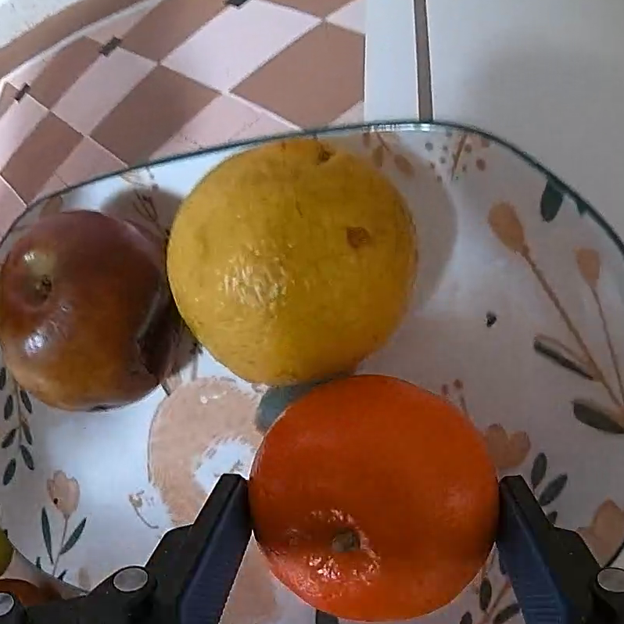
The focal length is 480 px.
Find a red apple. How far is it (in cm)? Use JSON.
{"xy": [80, 311], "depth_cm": 11.1}
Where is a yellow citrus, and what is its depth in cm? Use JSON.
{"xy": [291, 258], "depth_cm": 9.4}
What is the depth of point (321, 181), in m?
0.095
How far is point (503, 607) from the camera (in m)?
0.119
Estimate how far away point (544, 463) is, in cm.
12.9
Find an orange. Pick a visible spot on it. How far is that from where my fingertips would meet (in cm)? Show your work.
Where the fingertips would meet: pixel (372, 492), depth: about 12.9 cm
Orange: pixel (374, 496), depth: about 9.3 cm
Forward = object depth - fingertip depth = 9.3 - 12.9 = -3.6 cm
Right of the fingertips: about 0.0 cm
Down from the fingertips: about -0.9 cm
Straight-line distance = sqrt(forward^2 + right^2 + down^2) = sqrt((-3.6)^2 + 0.0^2 + (-0.9)^2) = 3.7 cm
